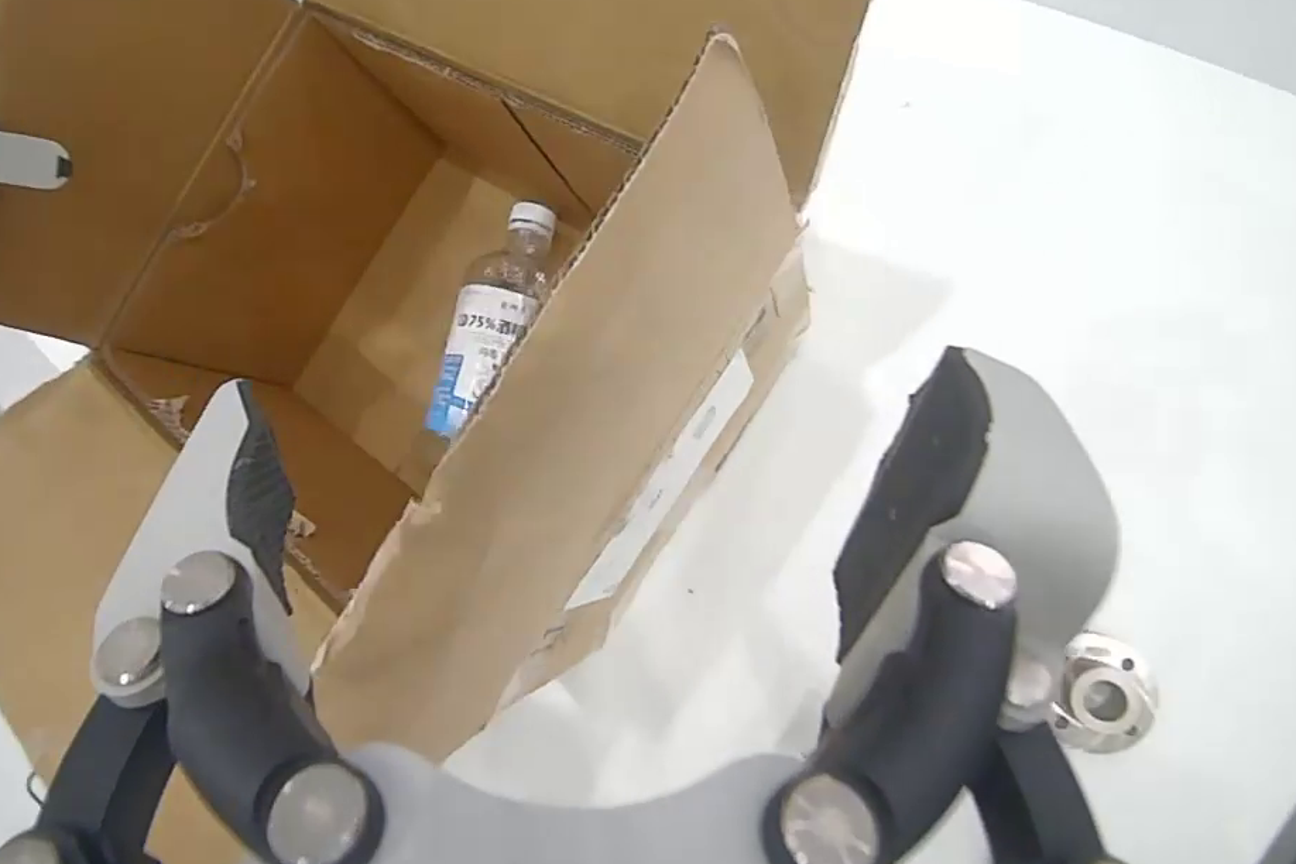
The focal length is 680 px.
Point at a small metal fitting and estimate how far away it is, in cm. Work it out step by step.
Location: (1101, 692)
Edges: (1092, 753), (1121, 642)
Apparent span = √((1121 − 1092)² + (753 − 642)²) = 115 px
Physical span ≈ 5.5 cm
Distance = focal length × physical span / apparent span = 680 × 5.5 / 115 = 32.5 cm
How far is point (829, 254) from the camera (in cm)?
40.6
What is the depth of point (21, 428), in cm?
34.4
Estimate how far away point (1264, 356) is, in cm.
31.8
